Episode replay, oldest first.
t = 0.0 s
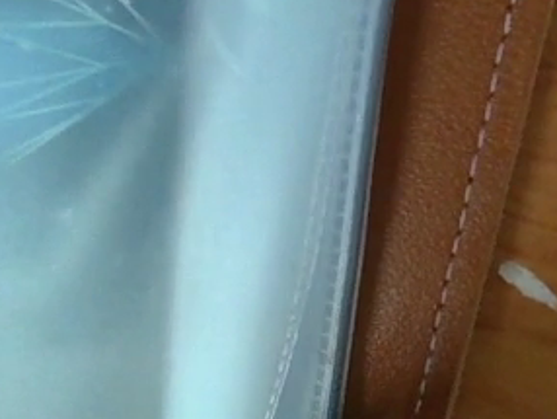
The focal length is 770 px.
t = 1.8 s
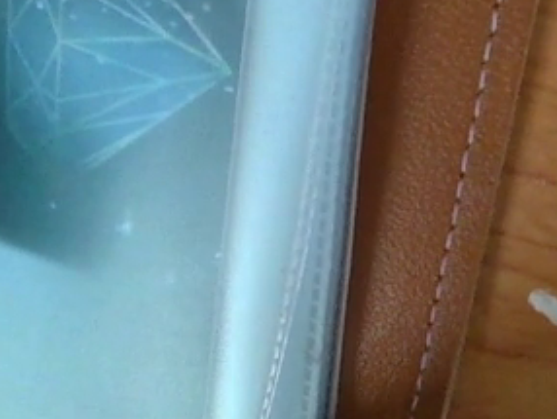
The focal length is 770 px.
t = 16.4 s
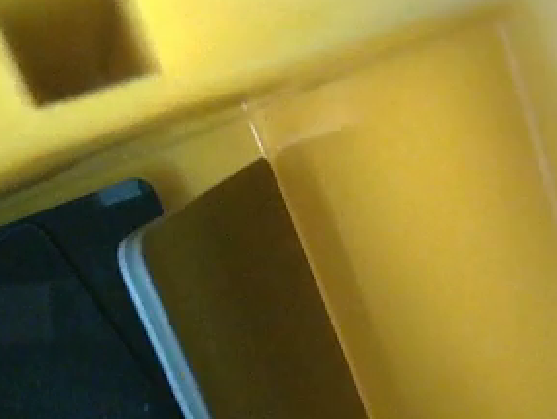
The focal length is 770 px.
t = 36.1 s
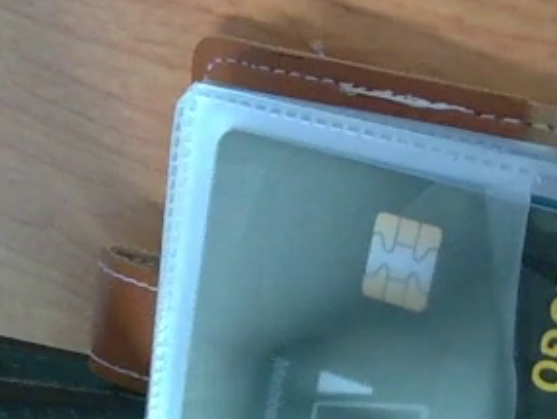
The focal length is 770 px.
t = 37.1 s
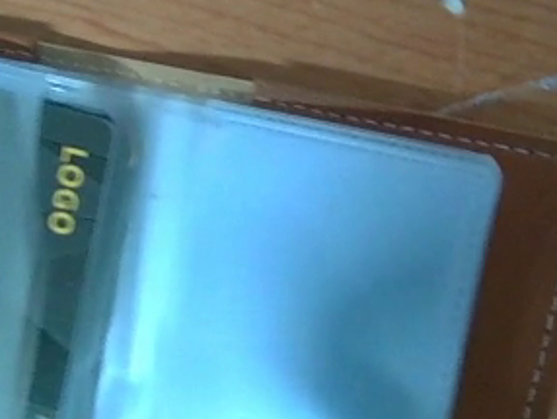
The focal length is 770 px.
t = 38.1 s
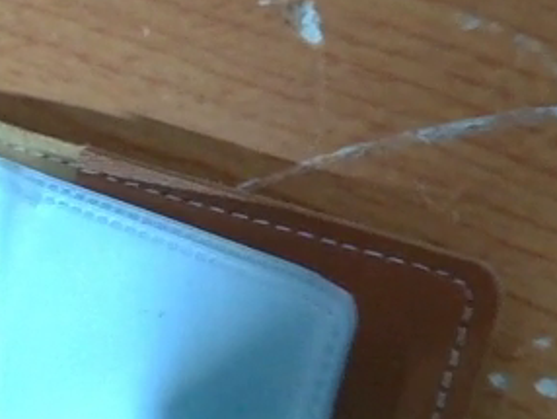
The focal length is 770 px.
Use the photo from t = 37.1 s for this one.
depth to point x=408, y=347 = 4.7 inches
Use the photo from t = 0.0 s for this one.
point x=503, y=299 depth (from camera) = 3.4 inches
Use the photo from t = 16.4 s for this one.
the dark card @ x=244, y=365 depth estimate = 3.7 inches
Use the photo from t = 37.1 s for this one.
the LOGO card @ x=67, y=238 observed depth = 5.3 inches
